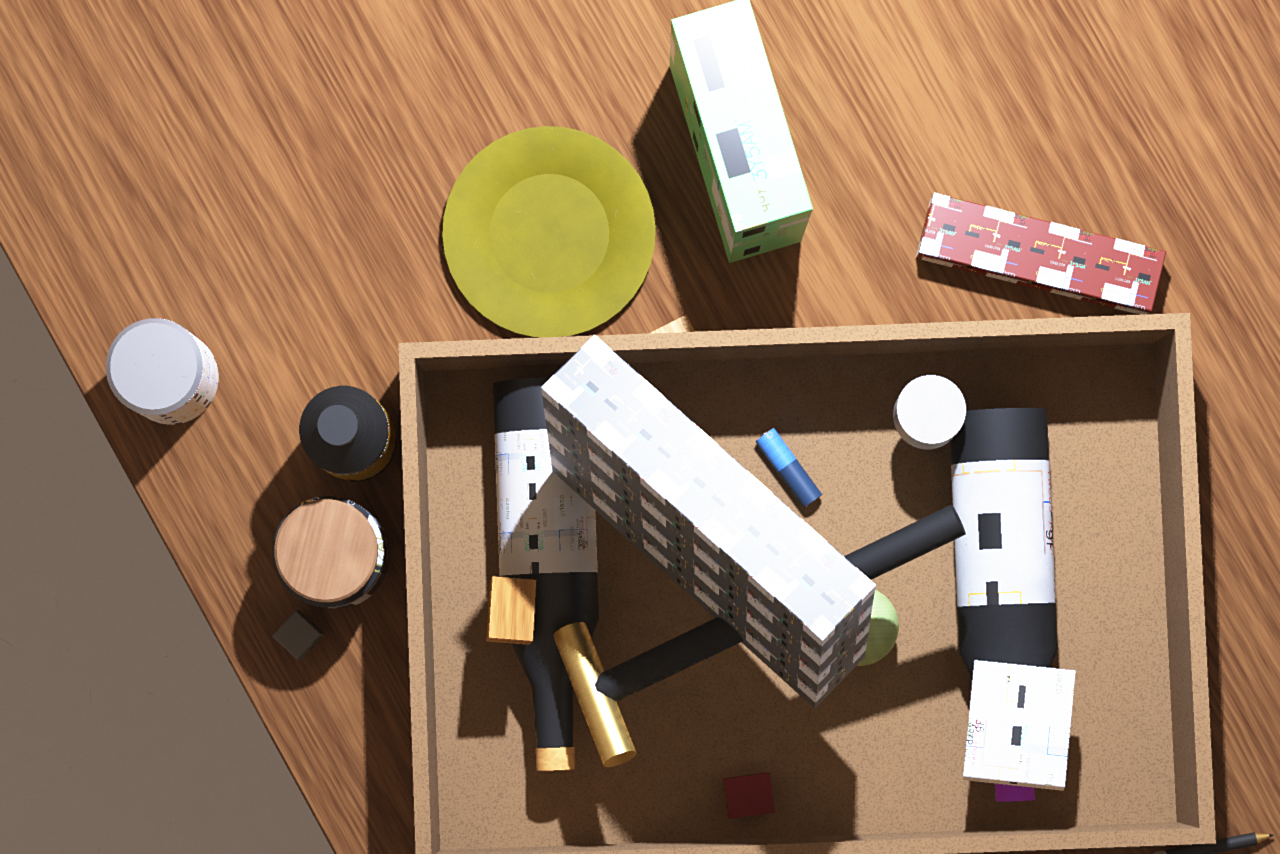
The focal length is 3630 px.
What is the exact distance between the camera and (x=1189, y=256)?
2.876 meters

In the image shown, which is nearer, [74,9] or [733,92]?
[733,92]

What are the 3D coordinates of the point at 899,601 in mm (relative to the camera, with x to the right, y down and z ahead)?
(204, 137, 2855)

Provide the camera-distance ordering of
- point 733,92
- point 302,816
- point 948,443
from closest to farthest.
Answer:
point 733,92 → point 948,443 → point 302,816

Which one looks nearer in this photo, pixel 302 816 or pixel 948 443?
pixel 948 443

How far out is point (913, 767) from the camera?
284.6 centimetres

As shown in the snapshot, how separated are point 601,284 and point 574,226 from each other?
5.2 centimetres

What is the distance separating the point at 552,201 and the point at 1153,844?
27.02 inches

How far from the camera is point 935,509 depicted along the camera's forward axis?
2860 mm

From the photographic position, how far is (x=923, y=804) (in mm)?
2843

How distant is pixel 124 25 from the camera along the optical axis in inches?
113.79

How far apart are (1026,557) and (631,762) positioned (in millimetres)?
349

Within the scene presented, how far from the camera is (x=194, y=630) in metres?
3.615

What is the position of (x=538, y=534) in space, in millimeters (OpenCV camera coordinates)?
(-78, 82, 2783)

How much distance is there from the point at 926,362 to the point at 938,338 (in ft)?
0.370

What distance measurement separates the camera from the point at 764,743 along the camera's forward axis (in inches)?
112.09

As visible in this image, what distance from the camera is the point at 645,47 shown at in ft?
9.477
